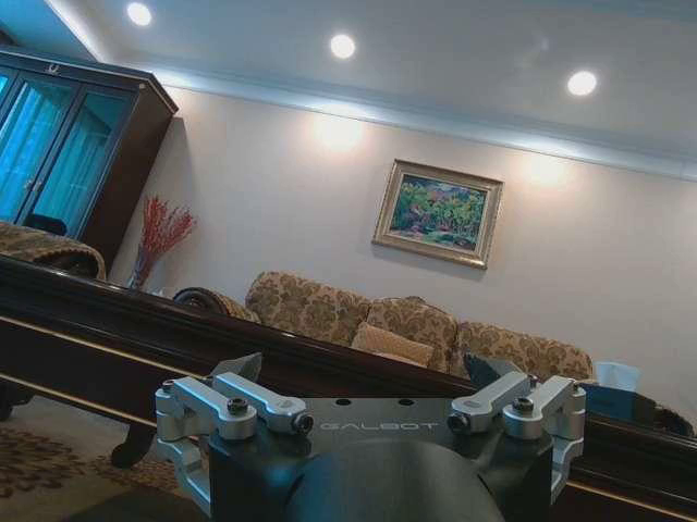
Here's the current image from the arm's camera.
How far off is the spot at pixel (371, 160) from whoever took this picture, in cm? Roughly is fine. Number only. 317
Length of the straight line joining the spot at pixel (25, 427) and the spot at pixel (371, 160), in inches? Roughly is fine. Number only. 100
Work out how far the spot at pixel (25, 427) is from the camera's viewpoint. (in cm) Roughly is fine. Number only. 146
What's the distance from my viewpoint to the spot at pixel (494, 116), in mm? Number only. 3158
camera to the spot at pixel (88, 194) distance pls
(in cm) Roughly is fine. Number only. 283
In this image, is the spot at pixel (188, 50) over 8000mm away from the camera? nope
